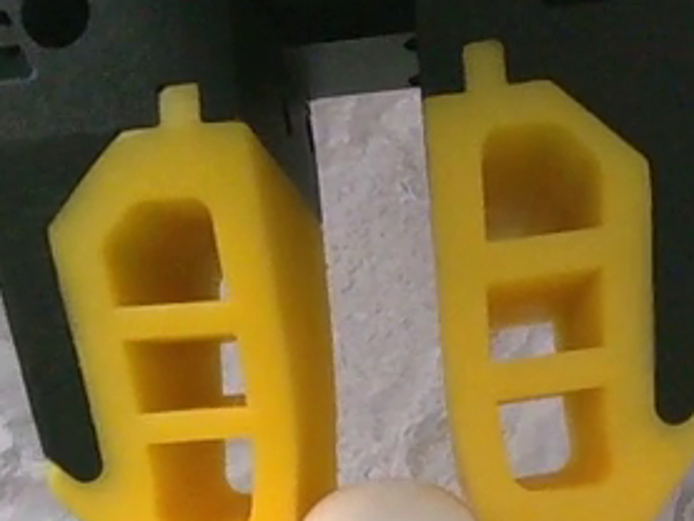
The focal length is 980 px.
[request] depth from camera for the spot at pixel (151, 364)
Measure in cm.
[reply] It's 9.5 centimetres away.
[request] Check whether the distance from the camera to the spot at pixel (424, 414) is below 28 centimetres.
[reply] no
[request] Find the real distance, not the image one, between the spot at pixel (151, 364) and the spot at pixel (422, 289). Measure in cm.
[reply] It comes to 29.8 centimetres.
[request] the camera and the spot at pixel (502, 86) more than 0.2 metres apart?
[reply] no
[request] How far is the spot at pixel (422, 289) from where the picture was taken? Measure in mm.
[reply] Its depth is about 389 millimetres.
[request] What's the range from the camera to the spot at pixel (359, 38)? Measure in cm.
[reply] I'd estimate 12.6 centimetres.
